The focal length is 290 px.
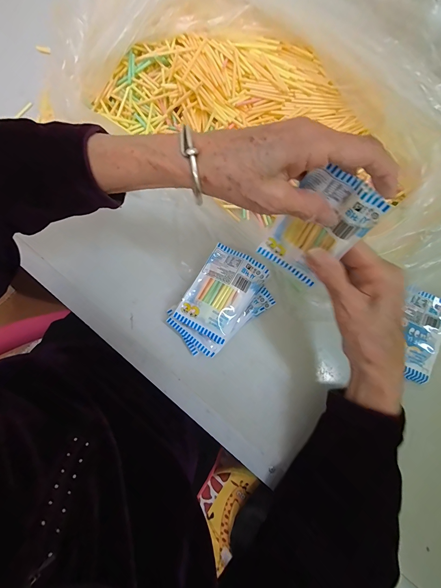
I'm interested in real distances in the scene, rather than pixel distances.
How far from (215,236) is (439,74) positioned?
11.58 inches

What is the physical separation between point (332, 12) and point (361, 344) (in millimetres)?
414

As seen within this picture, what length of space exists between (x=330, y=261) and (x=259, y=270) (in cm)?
11.7

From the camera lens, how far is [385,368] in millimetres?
220

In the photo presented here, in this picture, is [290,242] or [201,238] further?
[201,238]

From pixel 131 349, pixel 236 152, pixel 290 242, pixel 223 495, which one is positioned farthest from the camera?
pixel 223 495

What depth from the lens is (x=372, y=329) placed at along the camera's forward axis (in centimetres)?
21.4

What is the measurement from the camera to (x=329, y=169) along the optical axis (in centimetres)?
20.5

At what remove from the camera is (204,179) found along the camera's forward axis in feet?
0.614

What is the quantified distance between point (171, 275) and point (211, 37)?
310mm

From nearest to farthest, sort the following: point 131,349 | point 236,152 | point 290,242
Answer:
1. point 236,152
2. point 290,242
3. point 131,349

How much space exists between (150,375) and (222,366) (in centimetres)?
8.8

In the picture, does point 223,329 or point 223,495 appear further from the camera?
point 223,495

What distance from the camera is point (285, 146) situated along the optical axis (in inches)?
6.85

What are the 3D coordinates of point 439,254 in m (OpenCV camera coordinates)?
(0.241, -0.044, 0.315)

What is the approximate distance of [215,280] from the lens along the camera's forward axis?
1.089 ft

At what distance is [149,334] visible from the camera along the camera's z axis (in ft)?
1.175

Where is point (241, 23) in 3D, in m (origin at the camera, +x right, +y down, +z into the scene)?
(0.027, -0.344, 0.363)

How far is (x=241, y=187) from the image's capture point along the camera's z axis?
0.607ft

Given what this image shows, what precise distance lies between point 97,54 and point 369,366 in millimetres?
465

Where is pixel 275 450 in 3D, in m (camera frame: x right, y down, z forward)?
(0.063, 0.182, 0.332)

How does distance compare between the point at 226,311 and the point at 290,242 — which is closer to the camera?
the point at 290,242

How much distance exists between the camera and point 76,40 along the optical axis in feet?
1.037
